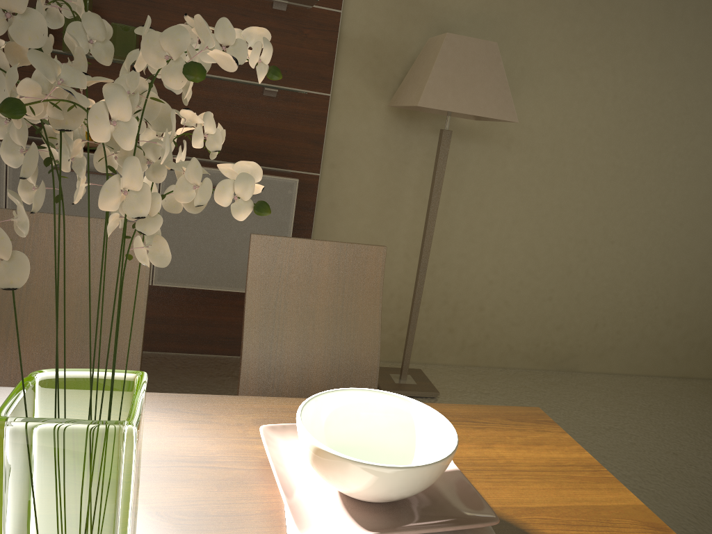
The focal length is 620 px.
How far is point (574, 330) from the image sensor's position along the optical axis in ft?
12.7

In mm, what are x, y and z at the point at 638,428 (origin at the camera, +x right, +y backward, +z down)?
(1481, -3231, 847)

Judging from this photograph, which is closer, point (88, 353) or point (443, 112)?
point (88, 353)

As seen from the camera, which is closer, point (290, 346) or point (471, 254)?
point (290, 346)

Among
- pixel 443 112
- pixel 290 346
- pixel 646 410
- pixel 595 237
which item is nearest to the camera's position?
pixel 290 346

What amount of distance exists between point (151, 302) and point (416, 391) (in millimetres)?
1447

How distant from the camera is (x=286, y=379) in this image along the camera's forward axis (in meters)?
1.52

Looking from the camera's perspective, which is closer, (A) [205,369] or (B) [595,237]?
(A) [205,369]

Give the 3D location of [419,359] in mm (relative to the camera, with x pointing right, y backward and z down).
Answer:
(379, -3672, 549)

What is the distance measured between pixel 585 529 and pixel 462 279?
2744mm

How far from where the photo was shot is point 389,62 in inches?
126

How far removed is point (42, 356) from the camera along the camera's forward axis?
4.52 feet

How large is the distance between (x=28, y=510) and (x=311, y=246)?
109 cm

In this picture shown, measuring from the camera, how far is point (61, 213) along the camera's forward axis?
2680mm

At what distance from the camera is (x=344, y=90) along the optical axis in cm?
319

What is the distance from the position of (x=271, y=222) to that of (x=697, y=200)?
8.83ft

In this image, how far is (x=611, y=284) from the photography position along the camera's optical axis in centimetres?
384

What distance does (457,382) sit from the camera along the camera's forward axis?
11.5ft

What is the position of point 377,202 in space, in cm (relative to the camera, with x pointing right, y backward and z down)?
(12, -338, -35)

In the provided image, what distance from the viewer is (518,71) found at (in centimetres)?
337

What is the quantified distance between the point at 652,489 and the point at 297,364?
1919 millimetres

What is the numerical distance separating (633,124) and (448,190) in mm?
1183

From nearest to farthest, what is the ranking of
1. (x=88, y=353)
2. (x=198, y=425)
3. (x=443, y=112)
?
1. (x=198, y=425)
2. (x=88, y=353)
3. (x=443, y=112)
